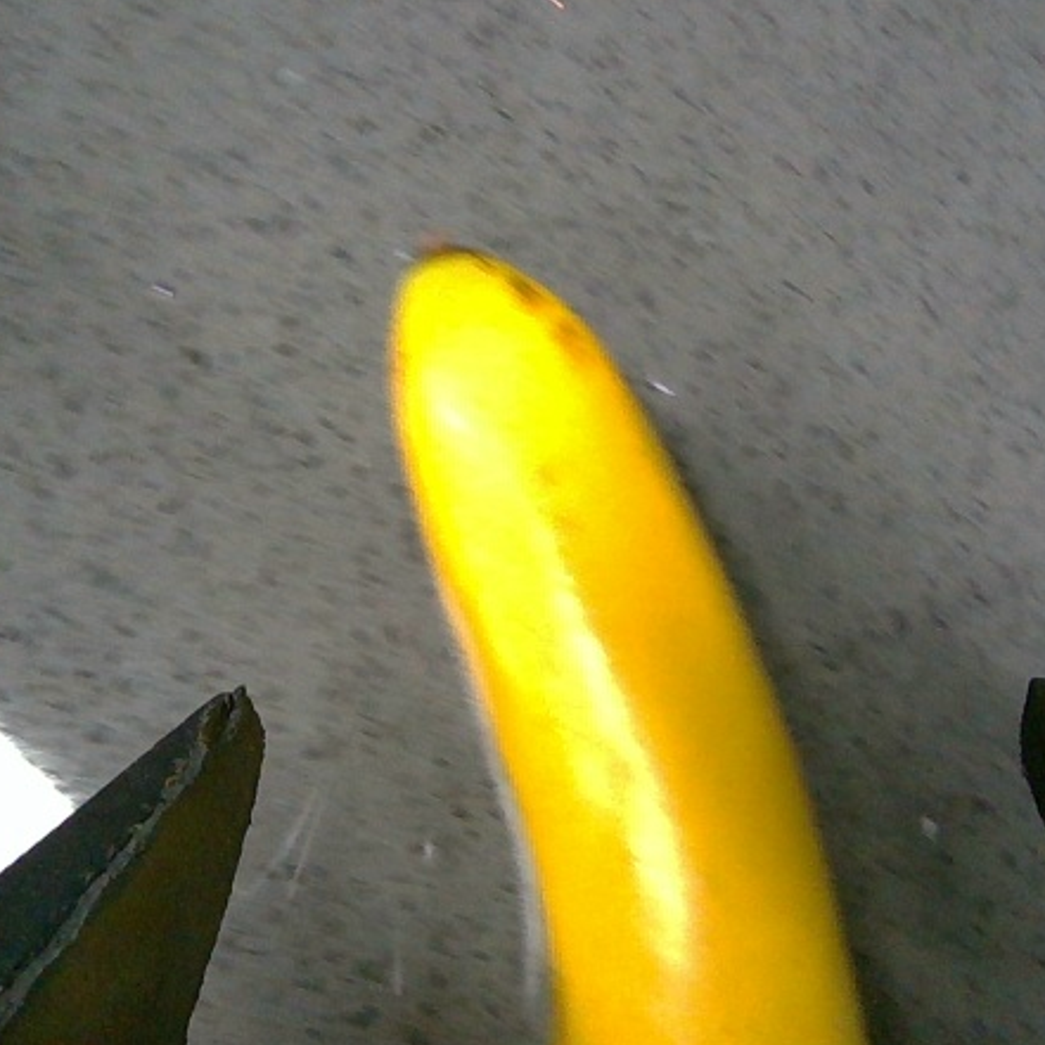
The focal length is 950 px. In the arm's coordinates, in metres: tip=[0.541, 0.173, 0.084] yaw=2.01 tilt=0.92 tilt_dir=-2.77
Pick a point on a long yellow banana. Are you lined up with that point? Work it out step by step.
Long yellow banana: at (586, 591)
Spot straight below the gripper: (593, 726)
Gap right in the picture ≈ 0.000 m
Gap up in the picture ≈ 0.017 m
Picture right, in the arm's axes = (cos(yaw), sin(yaw)) = (cos(2.01), sin(2.01)) = (-0.425, 0.905)
Picture up, in the arm's axes = (-sin(yaw), cos(yaw)) = (-0.905, -0.425)
Move = gap right × picture right + gap up × picture up = 0.000 × (-0.425, 0.905) + 0.017 × (-0.905, -0.425) = (-0.015, -0.007) m
Target = tip + move = (0.541, 0.173) + (-0.015, -0.007) = (0.526, 0.166) m
Distance to move = √((-0.015)² + (-0.007)²) = 0.017 m
Lined up (within 0.02 m)? 0.017 < 0.02, so yes
